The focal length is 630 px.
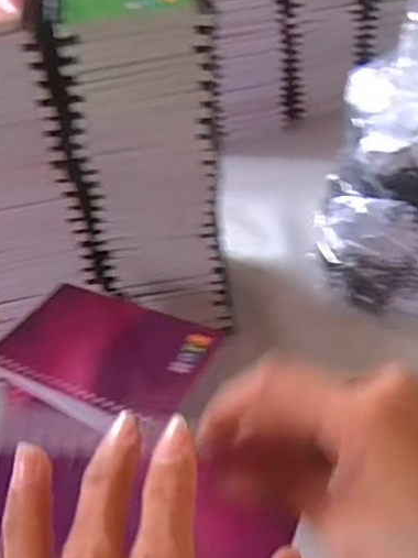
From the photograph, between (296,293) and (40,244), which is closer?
(40,244)

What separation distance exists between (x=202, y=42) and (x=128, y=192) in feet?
0.376

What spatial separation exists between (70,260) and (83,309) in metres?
0.071

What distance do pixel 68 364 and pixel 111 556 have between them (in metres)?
0.203

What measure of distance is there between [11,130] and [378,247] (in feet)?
0.988

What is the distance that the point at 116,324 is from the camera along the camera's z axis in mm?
401

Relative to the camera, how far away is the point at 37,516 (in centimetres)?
19.9

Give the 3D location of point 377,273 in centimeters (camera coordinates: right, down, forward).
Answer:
(14.5, -0.5, 53.6)

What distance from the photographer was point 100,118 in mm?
404

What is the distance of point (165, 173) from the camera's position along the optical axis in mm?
436

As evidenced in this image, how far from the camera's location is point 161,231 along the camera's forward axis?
1.569 feet

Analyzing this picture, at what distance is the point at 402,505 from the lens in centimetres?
21.2

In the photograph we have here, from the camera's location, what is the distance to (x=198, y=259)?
0.497m

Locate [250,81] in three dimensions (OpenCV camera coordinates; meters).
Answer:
(0.050, -0.241, 0.768)

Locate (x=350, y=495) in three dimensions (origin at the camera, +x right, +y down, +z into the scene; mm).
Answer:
(48, 74, 216)

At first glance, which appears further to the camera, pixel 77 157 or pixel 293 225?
pixel 293 225

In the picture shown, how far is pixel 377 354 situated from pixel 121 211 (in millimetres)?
232

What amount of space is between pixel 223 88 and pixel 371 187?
1.052ft

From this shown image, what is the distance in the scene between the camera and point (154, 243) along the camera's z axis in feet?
1.594

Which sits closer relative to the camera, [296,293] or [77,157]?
[77,157]

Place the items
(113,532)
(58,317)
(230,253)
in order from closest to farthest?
1. (113,532)
2. (58,317)
3. (230,253)

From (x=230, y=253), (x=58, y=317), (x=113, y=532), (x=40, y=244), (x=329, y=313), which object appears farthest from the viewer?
(x=230, y=253)

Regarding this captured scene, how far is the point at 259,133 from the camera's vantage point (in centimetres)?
81.1
